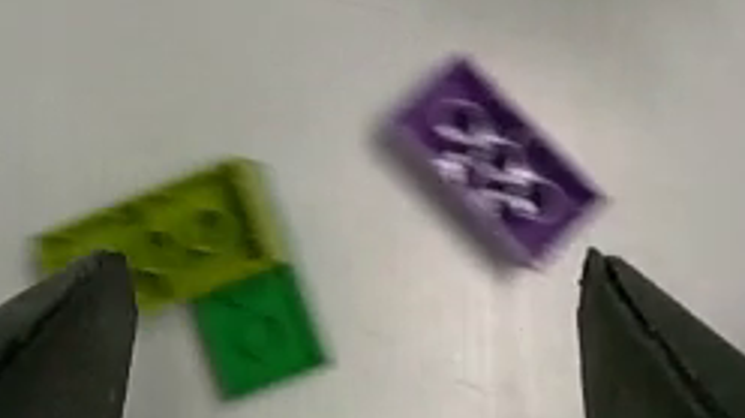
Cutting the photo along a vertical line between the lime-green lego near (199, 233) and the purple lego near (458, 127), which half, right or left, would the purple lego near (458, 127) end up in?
Right
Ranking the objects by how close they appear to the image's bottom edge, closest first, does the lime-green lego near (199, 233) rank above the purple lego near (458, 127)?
Yes
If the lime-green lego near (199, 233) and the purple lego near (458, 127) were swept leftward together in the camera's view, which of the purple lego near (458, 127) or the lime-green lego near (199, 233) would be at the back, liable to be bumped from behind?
The purple lego
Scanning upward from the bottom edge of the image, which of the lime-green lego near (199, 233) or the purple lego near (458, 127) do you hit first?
The lime-green lego
